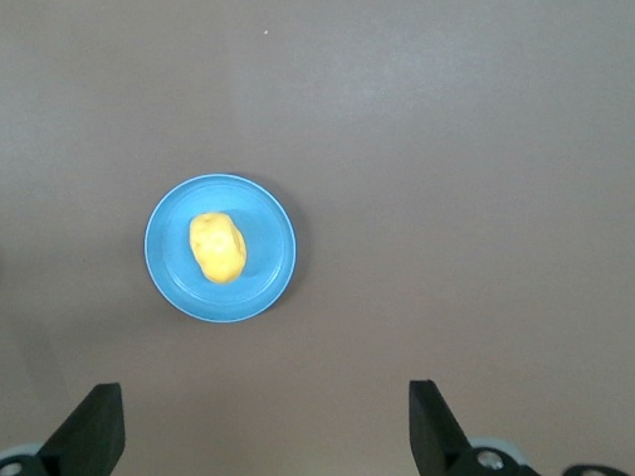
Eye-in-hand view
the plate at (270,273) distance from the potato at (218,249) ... 0.088 m
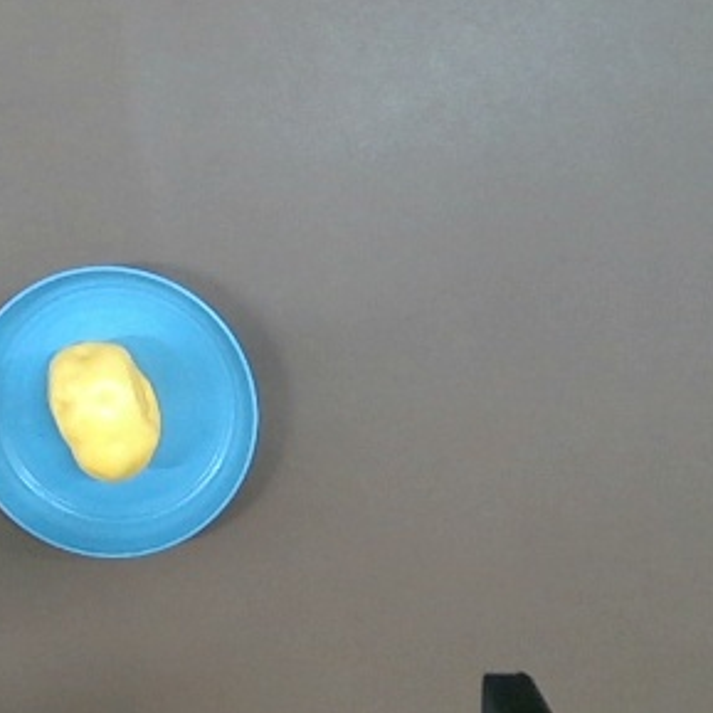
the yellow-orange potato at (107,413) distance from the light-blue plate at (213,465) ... 0.090 m
